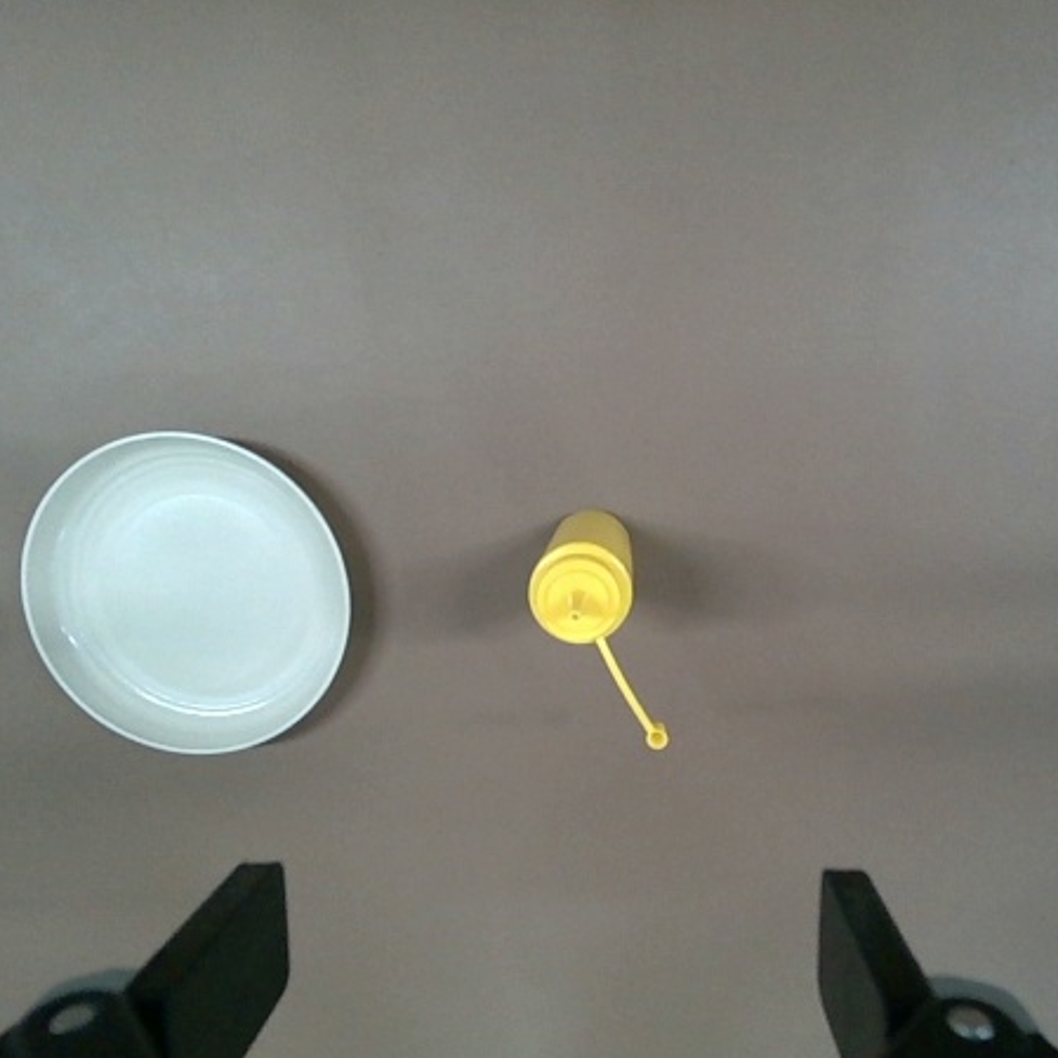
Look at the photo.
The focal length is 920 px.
Q: Looking at the picture, what's the actual width of the cream plate?
A: Roughly 19.7 cm.
